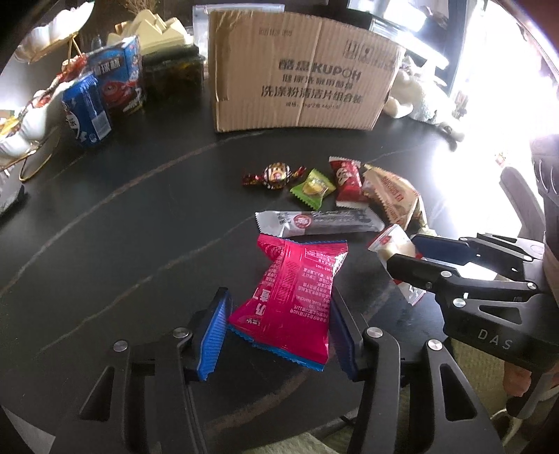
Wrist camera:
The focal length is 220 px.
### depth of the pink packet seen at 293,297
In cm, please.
Approximately 10.4 centimetres.

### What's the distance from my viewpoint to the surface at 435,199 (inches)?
Approximately 9.5 inches.

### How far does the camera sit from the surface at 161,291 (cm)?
Approximately 14.4 centimetres.

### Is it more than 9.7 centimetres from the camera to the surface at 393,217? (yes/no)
Yes.

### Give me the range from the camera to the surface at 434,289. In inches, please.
Approximately 3.9 inches.

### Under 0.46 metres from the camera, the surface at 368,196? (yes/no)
Yes.

